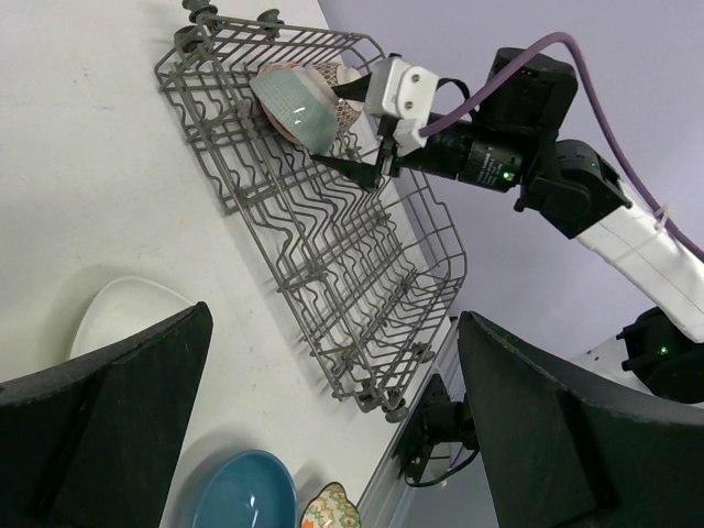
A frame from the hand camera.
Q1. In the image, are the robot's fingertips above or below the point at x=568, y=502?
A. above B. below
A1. A

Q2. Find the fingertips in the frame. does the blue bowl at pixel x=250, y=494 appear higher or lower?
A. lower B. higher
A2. A

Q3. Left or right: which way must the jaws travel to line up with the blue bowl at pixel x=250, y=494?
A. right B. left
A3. B

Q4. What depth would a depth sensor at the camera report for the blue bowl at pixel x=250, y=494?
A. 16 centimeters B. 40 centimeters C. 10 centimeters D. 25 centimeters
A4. B

